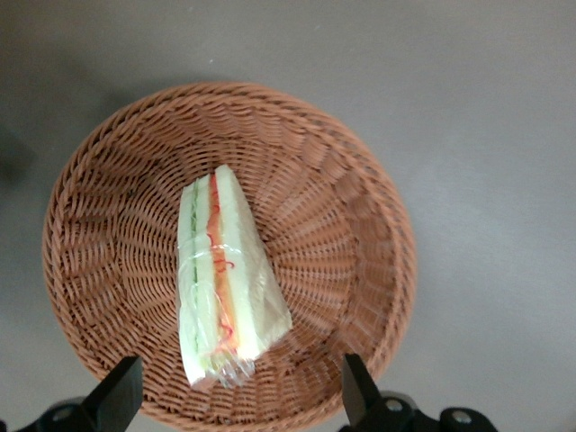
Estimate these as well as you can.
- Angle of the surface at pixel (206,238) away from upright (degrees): 46°
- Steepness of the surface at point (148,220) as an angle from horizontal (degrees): 5°
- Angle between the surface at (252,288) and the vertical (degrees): 10°
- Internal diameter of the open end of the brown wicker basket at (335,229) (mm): 269 mm
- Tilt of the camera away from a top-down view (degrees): 12°
